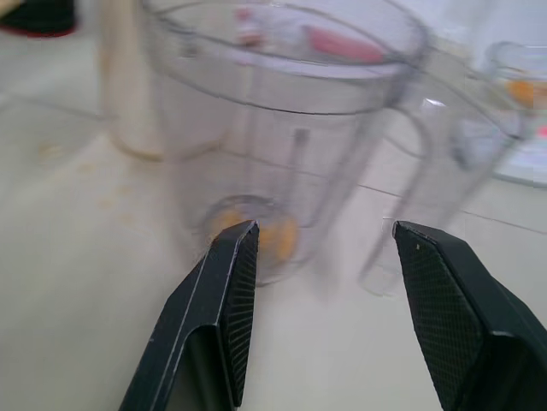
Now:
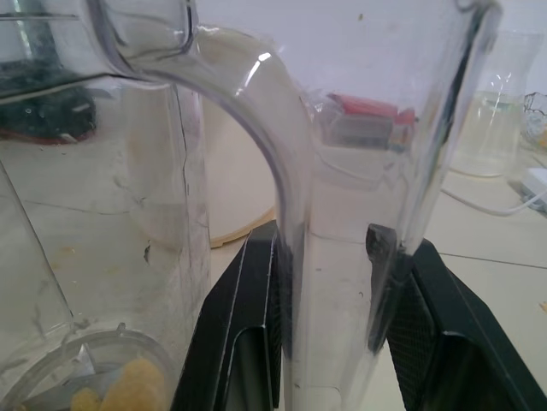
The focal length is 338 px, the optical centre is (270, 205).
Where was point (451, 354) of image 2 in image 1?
on the gripper
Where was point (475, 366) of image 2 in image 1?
on the gripper
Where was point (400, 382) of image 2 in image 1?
on the gripper
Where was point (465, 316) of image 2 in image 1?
on the gripper
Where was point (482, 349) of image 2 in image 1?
on the gripper
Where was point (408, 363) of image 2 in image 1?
on the gripper
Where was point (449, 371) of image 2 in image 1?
on the gripper
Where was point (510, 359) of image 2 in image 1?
on the gripper
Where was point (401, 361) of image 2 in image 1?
on the gripper
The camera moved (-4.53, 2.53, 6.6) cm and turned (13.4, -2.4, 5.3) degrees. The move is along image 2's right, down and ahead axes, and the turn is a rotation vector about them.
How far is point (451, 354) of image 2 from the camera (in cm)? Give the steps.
Match in image 1: it moves with the camera, so can't triangulate
Estimated depth ~ 5.8 cm
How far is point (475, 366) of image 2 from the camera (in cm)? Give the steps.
Match in image 1: it moves with the camera, so can't triangulate
Estimated depth ~ 5.6 cm
